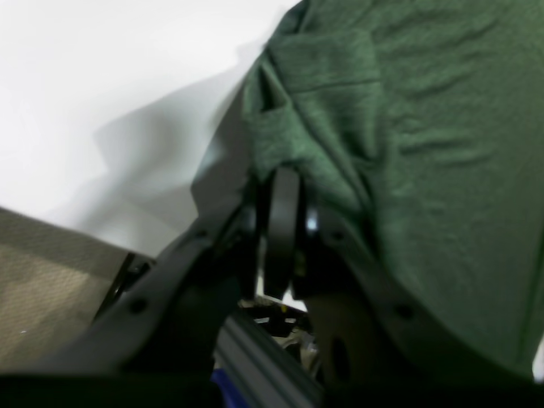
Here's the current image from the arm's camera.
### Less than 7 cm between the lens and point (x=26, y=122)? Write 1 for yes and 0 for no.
0

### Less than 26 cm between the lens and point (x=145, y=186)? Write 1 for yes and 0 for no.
1

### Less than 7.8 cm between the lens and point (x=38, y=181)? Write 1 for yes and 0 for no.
0

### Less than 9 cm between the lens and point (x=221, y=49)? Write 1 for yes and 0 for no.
0

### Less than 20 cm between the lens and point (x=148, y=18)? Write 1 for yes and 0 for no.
1

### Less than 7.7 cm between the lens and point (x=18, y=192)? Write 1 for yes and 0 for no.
0

